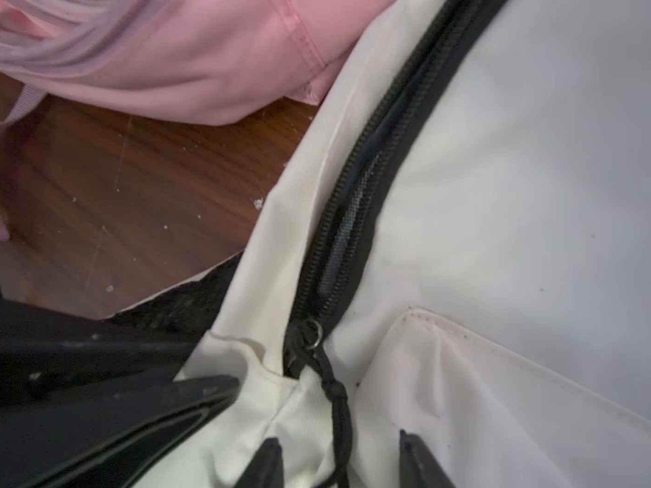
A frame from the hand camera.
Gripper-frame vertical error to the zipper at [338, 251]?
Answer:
Up by 3.7 centimetres
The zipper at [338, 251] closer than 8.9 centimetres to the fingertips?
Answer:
Yes
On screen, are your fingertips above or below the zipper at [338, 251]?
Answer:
Below
